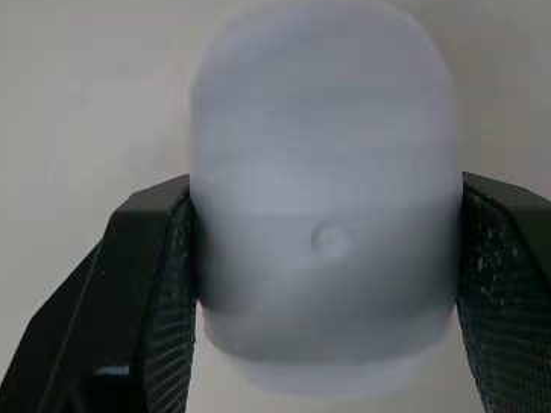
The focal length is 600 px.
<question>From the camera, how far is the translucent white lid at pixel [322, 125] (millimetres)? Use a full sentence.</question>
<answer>The distance from the camera to the translucent white lid at pixel [322, 125] is 78 millimetres.</answer>
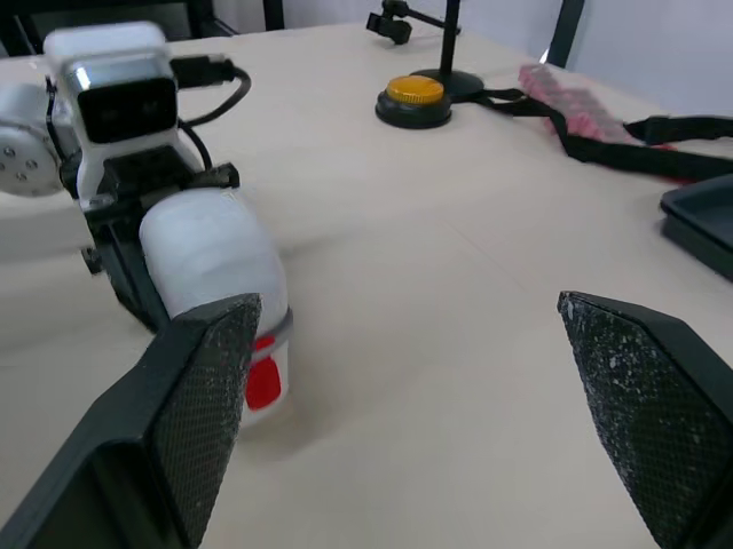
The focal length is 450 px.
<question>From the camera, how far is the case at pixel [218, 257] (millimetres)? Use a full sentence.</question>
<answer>The distance from the camera to the case at pixel [218, 257] is 158 millimetres.</answer>
